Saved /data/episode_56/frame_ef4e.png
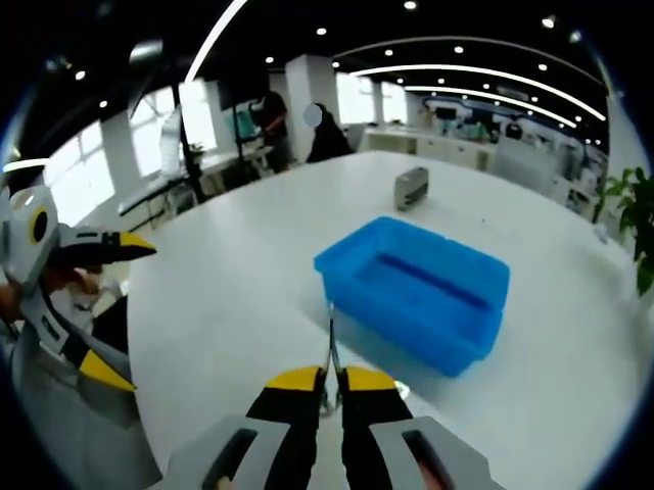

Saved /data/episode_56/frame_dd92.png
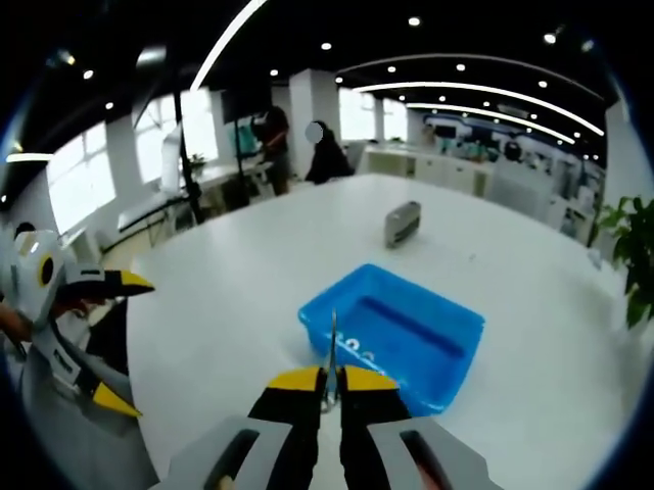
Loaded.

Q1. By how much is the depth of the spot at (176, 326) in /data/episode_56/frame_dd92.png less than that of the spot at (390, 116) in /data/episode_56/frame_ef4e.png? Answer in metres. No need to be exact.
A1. 4.4 m

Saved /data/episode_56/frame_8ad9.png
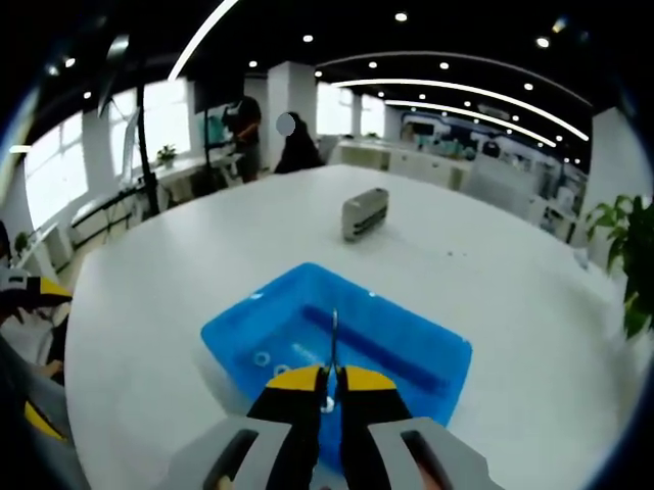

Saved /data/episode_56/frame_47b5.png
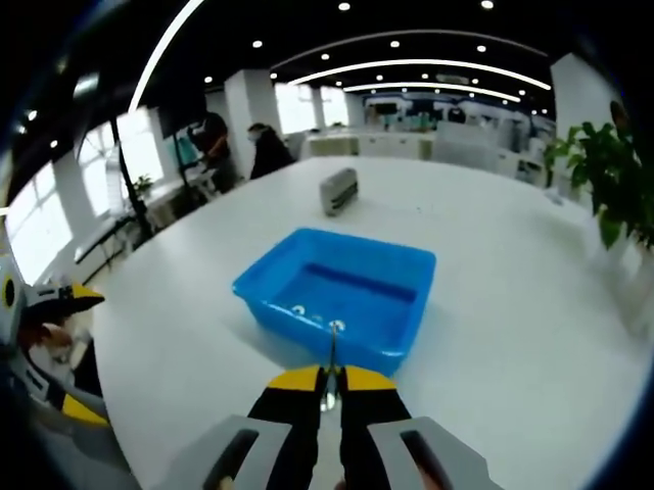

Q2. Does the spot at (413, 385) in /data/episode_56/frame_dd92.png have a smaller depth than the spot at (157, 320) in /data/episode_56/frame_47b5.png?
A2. Yes

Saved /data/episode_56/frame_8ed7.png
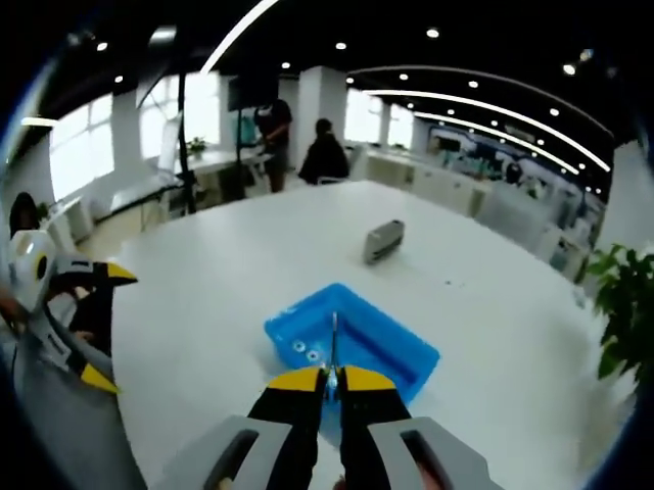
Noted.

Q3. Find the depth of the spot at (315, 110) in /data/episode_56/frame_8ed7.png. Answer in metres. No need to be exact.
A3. 3.1 m

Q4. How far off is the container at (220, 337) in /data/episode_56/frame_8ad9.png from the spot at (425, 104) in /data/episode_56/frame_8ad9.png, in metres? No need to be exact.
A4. 6.0 m

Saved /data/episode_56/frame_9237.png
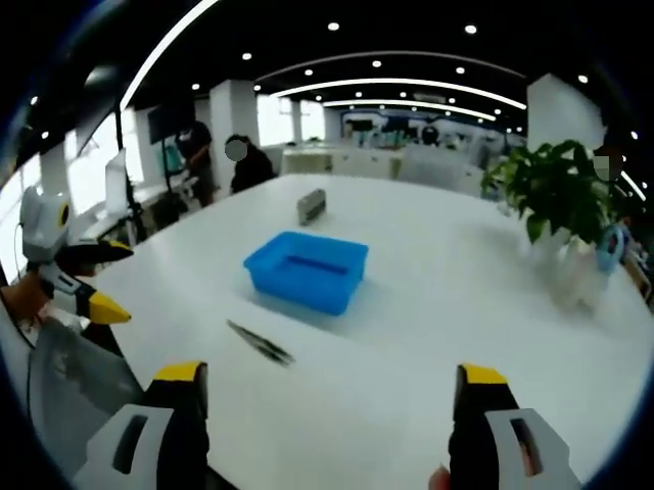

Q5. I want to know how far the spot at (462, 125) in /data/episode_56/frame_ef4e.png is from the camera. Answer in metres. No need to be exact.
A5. 3.4 m

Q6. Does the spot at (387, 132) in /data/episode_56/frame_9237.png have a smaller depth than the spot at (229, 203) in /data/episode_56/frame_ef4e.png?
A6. No

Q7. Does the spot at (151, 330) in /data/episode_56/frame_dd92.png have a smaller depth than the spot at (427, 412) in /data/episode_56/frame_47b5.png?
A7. No

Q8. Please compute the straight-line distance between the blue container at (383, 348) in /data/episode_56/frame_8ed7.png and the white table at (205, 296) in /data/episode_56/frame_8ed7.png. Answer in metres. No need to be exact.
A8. 0.3 m

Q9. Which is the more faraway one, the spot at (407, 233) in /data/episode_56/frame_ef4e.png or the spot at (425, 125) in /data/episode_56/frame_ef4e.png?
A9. The spot at (425, 125) in /data/episode_56/frame_ef4e.png

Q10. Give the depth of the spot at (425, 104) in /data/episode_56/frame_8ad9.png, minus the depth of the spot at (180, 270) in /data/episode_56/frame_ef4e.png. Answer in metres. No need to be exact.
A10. 3.7 m

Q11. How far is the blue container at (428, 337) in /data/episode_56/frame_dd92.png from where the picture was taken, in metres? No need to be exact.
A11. 0.2 m

